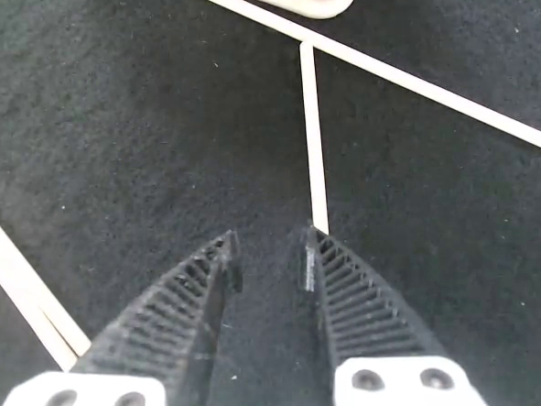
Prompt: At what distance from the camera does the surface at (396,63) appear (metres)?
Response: 0.187

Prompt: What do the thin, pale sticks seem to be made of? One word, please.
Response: Wood

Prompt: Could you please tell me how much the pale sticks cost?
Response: Can't tell from the photo.

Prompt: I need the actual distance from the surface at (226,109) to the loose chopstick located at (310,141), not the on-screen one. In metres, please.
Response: 0.039

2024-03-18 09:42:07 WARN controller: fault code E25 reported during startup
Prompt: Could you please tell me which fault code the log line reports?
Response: The log line reports fault code E25.

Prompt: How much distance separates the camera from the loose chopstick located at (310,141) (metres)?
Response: 0.179

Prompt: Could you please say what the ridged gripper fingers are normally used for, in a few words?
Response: Grasping and holding objects

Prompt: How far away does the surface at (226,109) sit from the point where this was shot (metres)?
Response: 0.180

